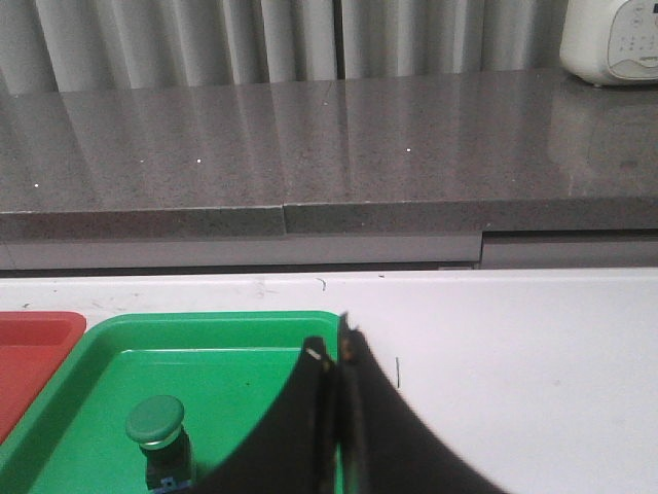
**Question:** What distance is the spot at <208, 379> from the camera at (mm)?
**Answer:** 465 millimeters.

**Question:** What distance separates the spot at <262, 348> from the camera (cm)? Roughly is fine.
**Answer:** 50 centimeters.

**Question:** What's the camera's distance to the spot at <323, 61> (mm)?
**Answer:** 1128 millimeters.

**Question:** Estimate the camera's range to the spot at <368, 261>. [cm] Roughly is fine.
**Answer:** 61 centimeters.

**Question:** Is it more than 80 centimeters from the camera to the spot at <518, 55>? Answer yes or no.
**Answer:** Yes.

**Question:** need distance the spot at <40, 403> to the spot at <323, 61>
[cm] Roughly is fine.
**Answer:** 91 centimeters.

